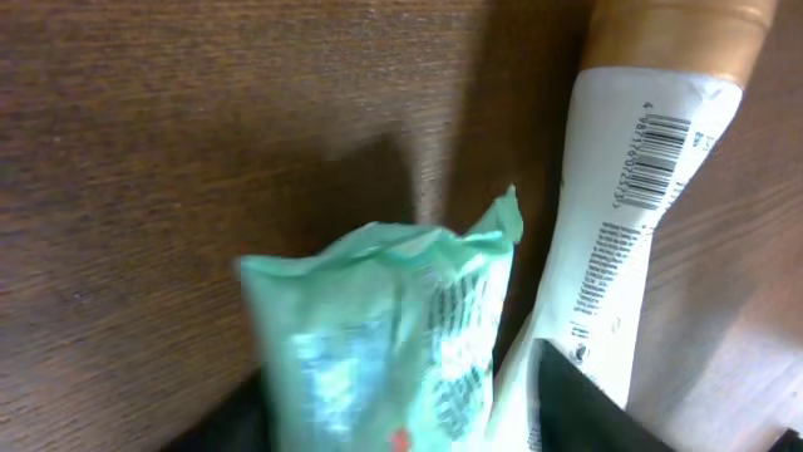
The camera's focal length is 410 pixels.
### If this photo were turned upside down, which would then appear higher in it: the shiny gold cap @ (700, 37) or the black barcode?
the black barcode

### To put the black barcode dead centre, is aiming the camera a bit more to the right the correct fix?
yes

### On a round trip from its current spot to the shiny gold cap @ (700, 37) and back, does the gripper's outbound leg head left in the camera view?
no

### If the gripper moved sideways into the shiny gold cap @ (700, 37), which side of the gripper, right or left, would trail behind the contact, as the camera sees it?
left

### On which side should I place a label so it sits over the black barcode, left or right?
right

